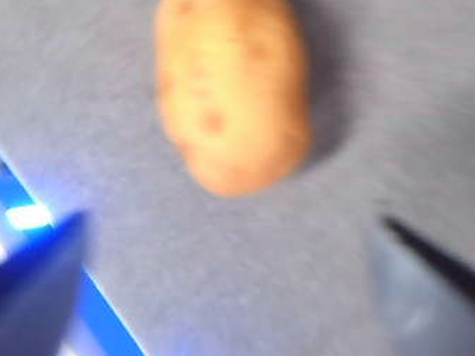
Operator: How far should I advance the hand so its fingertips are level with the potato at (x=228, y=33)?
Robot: 124 mm
